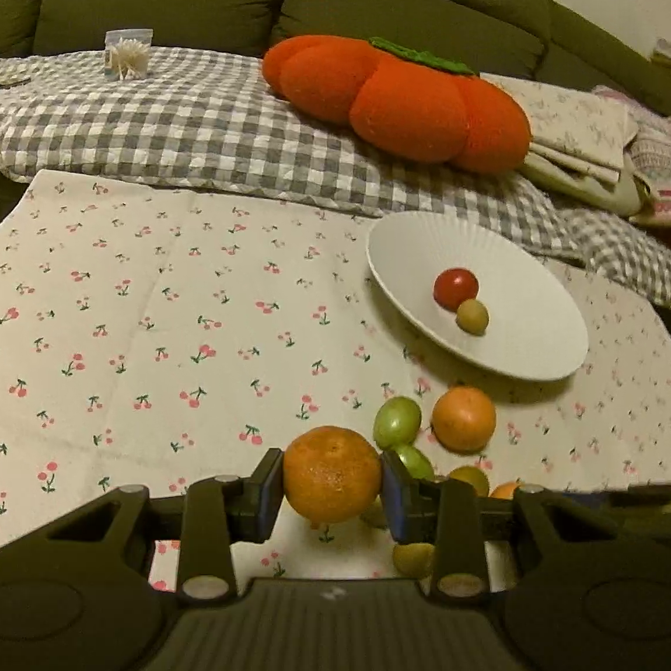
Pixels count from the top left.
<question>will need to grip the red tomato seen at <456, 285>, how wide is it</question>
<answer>For the red tomato seen at <456, 285>, the width is 0.040 meters.</answer>
